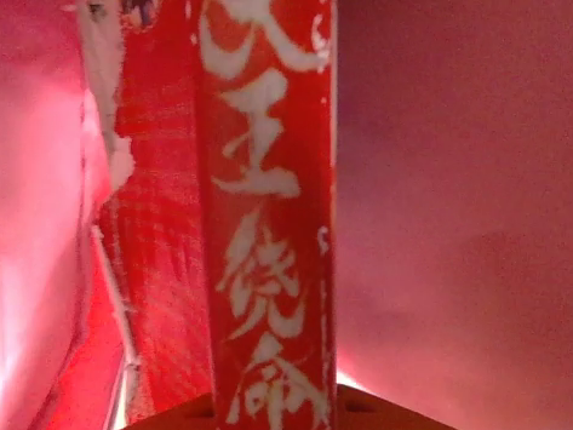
**Question:** From this vantage point, how far off is the point at column 309, row 156?
**Answer:** about 4.8cm

**Question:** What distance is the point at column 263, row 325 from the camera at?
**Answer:** about 5.0cm

**Question:** Give me the depth of the point at column 239, row 143.
**Answer:** about 4.8cm

**Question:** Please report the distance between the lens and the point at column 248, row 242.
**Answer:** about 4.9cm

**Question:** Estimate the camera's range to the point at column 297, row 213.
**Answer:** about 4.9cm

**Question:** How far back from the lens is the point at column 348, row 425?
**Answer:** about 7.2cm

